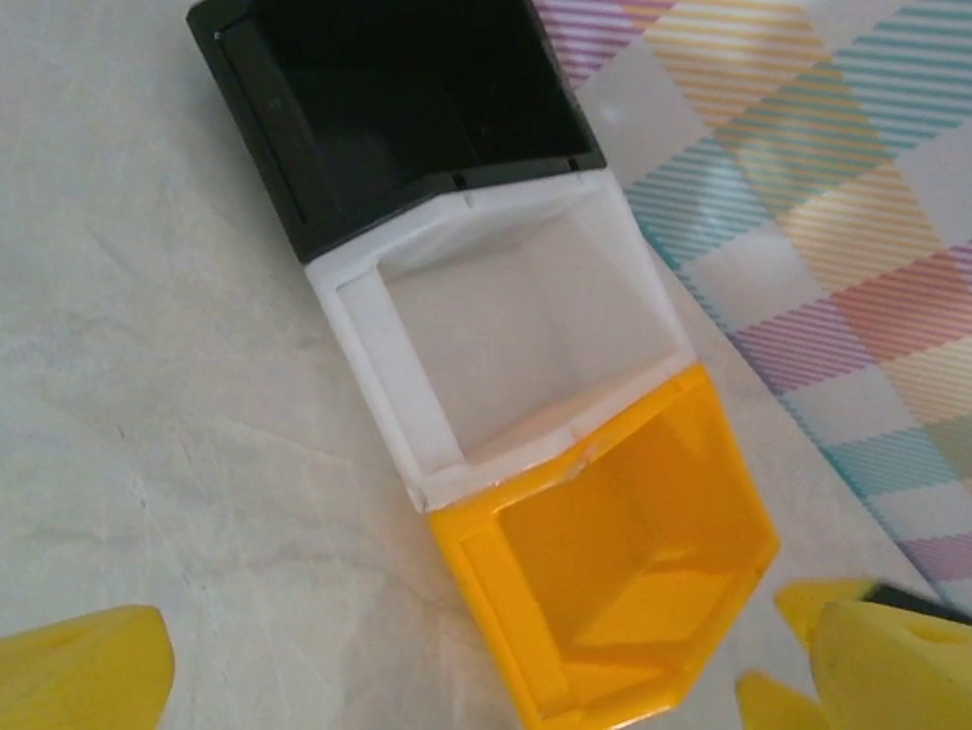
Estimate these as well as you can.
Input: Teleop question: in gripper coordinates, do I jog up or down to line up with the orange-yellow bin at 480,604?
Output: down
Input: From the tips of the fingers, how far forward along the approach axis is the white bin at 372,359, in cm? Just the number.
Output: 19.0
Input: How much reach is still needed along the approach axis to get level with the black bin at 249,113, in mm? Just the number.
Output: 236
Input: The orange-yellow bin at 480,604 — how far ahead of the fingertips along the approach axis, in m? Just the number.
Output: 0.146
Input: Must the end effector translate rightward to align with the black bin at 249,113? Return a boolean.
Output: false
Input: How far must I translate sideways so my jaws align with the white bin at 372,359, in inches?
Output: left: 1.9
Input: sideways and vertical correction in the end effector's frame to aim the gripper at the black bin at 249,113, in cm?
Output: left: 10.3; up: 6.1
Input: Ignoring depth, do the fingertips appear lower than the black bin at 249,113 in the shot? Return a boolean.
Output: true
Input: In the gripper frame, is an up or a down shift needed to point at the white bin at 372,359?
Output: down
